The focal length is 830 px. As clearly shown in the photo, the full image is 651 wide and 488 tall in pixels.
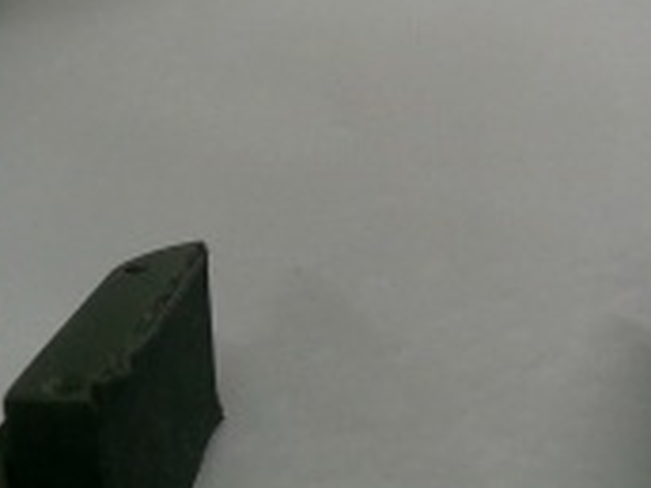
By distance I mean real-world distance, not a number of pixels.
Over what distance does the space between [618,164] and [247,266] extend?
0.059 m

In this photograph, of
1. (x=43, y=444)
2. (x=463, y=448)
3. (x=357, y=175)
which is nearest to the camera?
(x=43, y=444)

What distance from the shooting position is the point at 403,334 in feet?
0.371

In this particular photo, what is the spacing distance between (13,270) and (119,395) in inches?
2.33

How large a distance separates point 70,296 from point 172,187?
2.2 cm

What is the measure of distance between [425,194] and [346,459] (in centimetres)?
4.2

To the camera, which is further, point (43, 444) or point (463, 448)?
point (463, 448)

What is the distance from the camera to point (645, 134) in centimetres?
12.8

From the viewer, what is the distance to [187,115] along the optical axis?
0.134m

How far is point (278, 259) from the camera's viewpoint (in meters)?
0.120

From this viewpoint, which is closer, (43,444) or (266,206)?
(43,444)

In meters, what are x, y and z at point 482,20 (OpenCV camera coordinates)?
(0.027, -0.039, 0.142)

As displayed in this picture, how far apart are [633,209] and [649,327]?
19 mm

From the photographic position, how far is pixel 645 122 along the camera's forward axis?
5.10 inches

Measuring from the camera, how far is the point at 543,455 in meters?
0.104

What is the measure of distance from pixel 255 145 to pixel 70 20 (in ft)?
0.142

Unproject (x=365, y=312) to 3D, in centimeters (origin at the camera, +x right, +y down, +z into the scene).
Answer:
(0.6, 1.0, 11.5)

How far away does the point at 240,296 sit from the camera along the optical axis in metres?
0.117

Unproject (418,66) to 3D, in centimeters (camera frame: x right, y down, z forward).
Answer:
(1.6, -3.0, 13.7)

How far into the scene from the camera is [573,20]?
14.1 centimetres

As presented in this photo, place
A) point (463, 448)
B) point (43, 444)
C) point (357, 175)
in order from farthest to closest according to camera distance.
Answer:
point (357, 175)
point (463, 448)
point (43, 444)

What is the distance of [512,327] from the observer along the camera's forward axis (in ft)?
0.370
